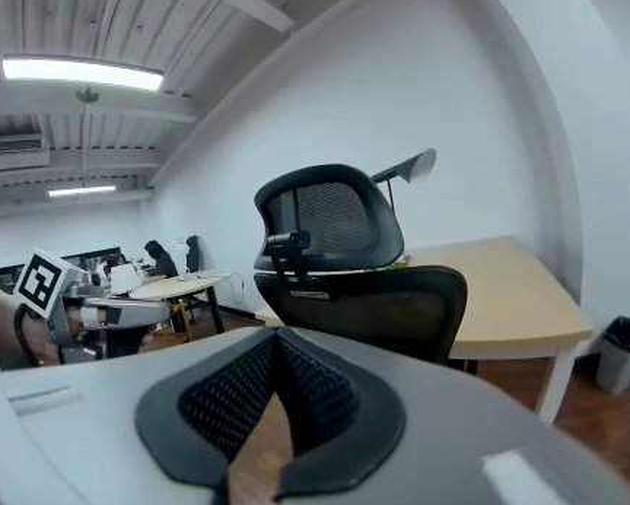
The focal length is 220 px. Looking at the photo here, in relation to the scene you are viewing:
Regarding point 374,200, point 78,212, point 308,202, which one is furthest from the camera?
point 78,212

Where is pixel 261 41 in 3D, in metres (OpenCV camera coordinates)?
(-0.421, -1.917, 1.428)

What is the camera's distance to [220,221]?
254.1 cm

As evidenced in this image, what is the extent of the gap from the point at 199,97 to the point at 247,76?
98.2 centimetres

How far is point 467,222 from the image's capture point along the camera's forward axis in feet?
3.92

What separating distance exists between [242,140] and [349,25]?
4.798ft

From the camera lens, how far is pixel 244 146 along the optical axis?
6.636 feet

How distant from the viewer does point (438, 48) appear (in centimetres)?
94.1

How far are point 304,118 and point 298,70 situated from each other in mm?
444

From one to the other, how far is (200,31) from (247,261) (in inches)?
95.33

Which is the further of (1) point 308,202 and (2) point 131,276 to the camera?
(2) point 131,276

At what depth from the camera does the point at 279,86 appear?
1606 mm

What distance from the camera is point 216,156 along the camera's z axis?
231.4cm

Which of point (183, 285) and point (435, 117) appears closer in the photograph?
point (435, 117)

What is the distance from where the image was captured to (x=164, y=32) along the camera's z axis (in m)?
1.05

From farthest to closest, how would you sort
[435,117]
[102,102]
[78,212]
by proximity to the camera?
[78,212] → [102,102] → [435,117]

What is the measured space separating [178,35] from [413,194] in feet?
7.83

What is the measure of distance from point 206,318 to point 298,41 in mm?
3360

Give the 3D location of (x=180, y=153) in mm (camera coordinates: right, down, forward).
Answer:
(-2076, -1506, 2783)

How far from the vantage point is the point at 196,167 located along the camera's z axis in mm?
2621

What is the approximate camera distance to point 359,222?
356mm

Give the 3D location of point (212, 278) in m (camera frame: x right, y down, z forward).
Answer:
(-0.936, 0.255, 1.891)

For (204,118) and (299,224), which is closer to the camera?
(299,224)
